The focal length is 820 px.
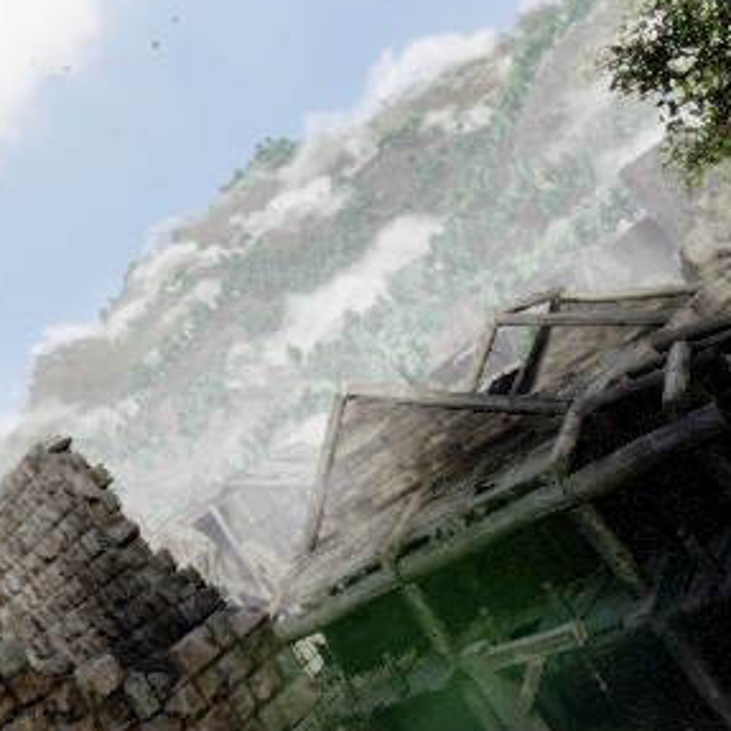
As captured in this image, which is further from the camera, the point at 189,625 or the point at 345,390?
the point at 345,390

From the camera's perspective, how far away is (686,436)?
565 inches

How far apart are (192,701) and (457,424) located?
10.6 metres

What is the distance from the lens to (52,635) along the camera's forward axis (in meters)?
13.3

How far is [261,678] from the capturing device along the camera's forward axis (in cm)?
1043

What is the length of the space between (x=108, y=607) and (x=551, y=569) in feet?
33.0

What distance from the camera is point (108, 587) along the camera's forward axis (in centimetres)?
1209

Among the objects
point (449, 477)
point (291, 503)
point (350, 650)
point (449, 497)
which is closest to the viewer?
point (449, 497)

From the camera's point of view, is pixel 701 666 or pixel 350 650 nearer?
pixel 701 666

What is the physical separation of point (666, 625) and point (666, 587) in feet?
3.20

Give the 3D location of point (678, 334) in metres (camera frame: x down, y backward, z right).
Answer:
(-0.59, -20.80, 7.00)

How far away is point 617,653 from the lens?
59.2 ft

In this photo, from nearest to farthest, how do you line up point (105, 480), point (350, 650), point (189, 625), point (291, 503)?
point (189, 625)
point (105, 480)
point (350, 650)
point (291, 503)

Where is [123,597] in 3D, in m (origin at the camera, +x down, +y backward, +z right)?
(3.62, -11.96, -3.75)

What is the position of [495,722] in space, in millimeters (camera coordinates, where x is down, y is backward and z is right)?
(7303, -17060, 2470)

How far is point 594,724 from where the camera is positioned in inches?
713

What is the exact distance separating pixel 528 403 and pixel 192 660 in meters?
10.3

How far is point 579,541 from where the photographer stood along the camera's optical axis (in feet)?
59.4

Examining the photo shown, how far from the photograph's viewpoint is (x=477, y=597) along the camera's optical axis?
18.9 meters

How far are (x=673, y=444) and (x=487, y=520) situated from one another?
3770 mm

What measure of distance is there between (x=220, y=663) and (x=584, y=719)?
1119 cm

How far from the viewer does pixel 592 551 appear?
18155 millimetres
